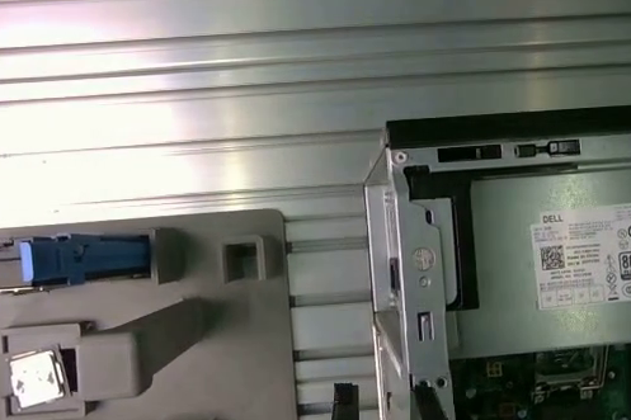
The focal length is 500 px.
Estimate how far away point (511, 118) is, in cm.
20.9
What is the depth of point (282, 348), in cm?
36.3
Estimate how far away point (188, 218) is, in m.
0.365
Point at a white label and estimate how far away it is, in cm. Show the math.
Location: (629, 253)
Edge pixels: (615, 206), (624, 301)
Span in pixels = sqrt((624 - 615)^2 + (301 - 206)^2) = 95 px
Actual span ≈ 4.2 cm
Depth = focal length * actual span / span in pixels = 500 * 4.2 / 95 = 22.1 cm
